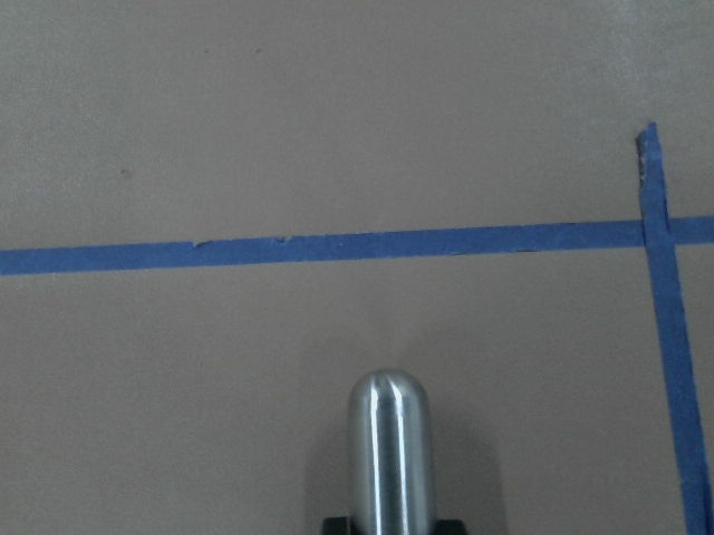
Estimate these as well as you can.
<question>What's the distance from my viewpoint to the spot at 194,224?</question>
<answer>approx. 19.4 centimeters</answer>
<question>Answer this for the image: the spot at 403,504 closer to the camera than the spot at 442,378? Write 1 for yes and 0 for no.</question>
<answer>1</answer>
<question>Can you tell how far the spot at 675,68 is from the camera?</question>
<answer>approx. 19.3 centimeters</answer>
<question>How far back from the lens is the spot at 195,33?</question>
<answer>approx. 20.8 centimeters</answer>
